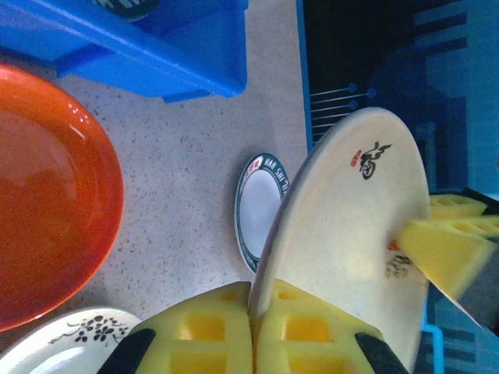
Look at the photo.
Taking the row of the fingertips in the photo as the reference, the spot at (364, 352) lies below it.
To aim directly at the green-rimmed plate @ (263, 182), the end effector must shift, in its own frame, down.
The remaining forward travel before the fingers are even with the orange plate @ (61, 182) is 4.7 inches.
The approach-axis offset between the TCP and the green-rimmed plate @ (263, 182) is 14.0 inches.
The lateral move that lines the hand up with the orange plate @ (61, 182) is 5.3 inches to the left.
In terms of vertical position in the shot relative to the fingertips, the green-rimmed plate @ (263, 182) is further up.
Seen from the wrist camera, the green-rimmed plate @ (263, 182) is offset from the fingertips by 0.6 inches to the right.
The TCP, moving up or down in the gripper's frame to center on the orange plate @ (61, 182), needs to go 0.8 inches down.
